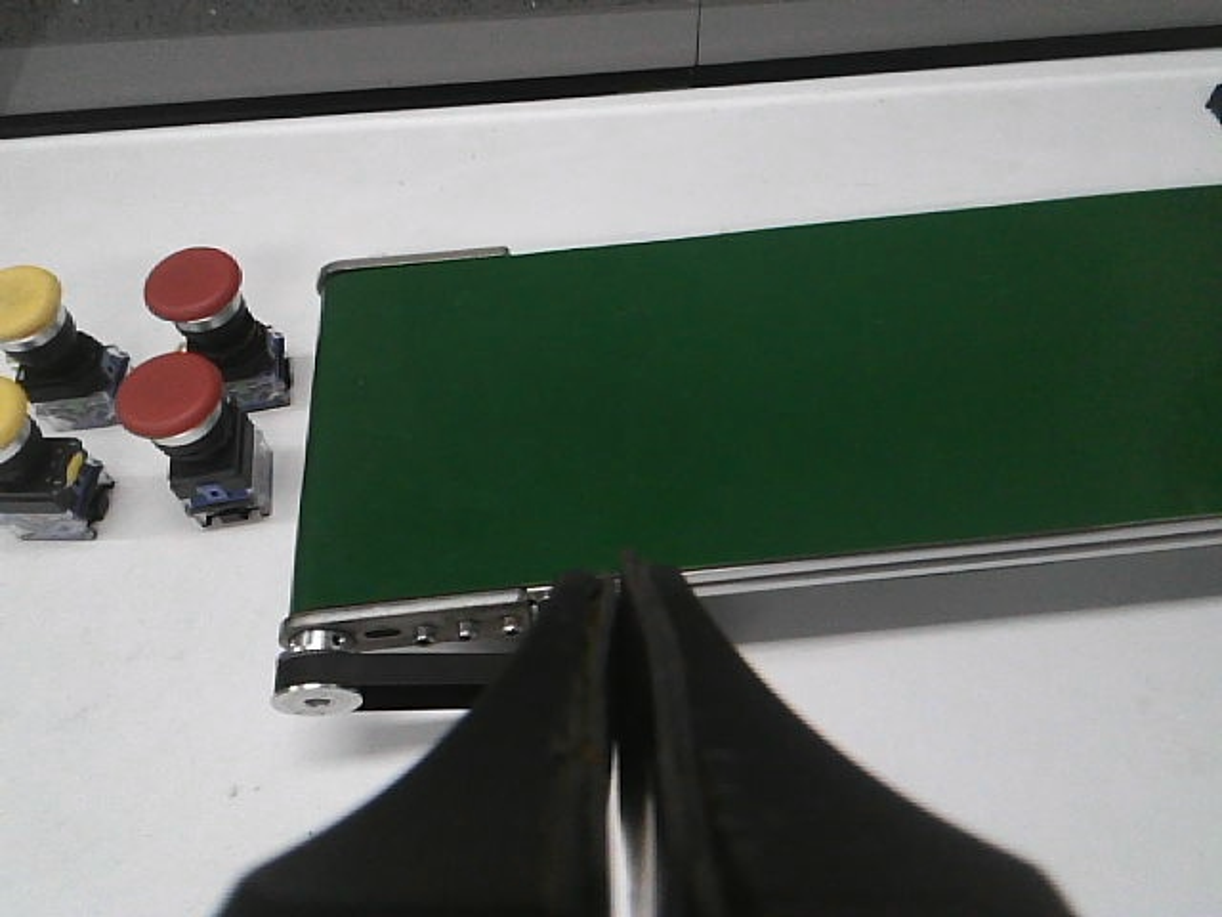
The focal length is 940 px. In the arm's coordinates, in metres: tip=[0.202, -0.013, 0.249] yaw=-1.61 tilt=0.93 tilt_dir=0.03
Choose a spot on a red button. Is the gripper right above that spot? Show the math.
Red button: pixel (193, 285)
Where the gripper would land: (654, 907)
Gap right in the picture ~ -0.179 m
Gap up in the picture ~ 0.212 m
Picture right, in the arm's axes = (cos(yaw), sin(yaw)) = (cos(-1.61), sin(-1.61)) = (-0.039, -0.999)
Picture up, in the arm's axes = (-sin(yaw), cos(yaw)) = (0.999, -0.039)
Move = gap right * picture right + gap up * picture up = -0.179 * (-0.039, -0.999) + 0.212 * (0.999, -0.039) = (0.219, 0.171) m
Goal = tip + move = (0.202, -0.013) + (0.219, 0.171) = (0.421, 0.158) m
Length of the move = sqrt(0.219**2 + 0.171**2) = 0.278 m
Lined up (within 0.02 m)? 0.278 >= 0.02, so no
